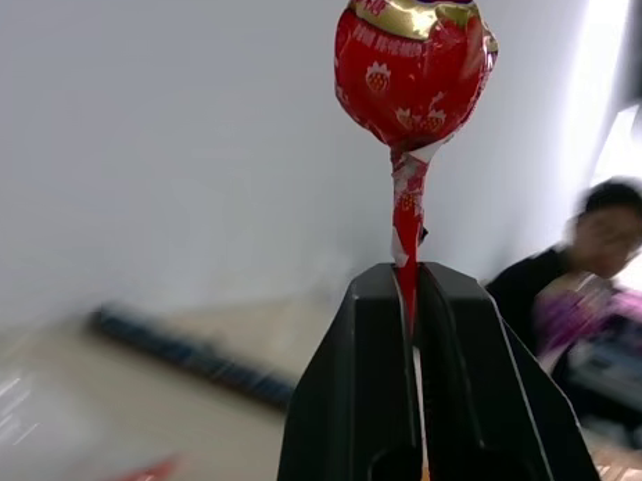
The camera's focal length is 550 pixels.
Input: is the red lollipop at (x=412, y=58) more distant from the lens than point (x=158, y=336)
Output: no
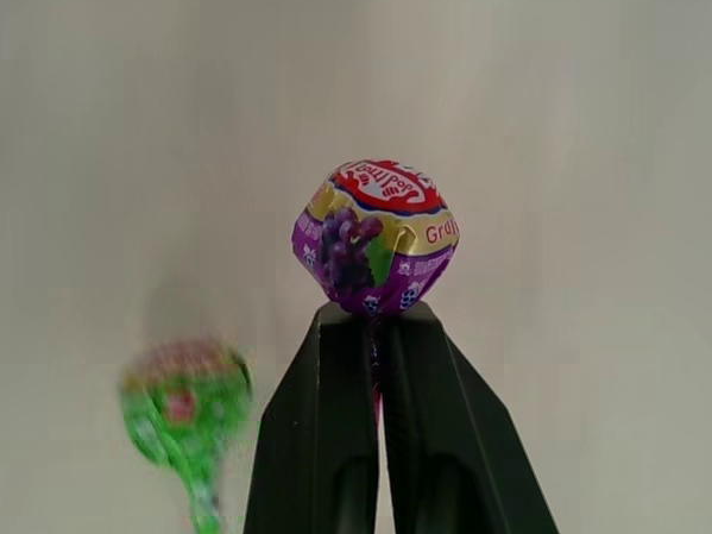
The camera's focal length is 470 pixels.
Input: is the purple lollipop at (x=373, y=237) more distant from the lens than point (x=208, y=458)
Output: no
